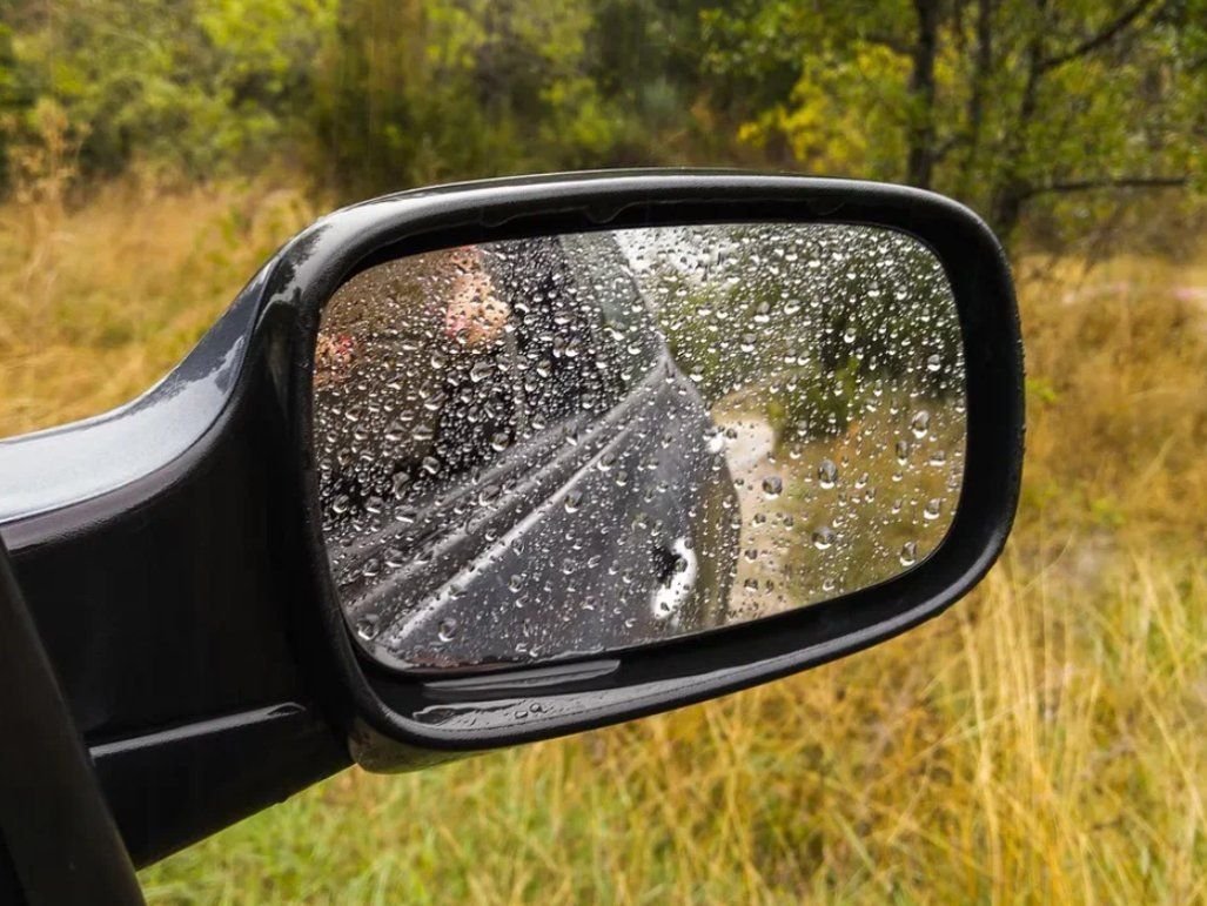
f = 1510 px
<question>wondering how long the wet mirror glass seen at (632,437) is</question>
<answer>It's about 170 mm long.</answer>
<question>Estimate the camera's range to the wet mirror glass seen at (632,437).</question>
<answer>Depth: 407 mm.</answer>
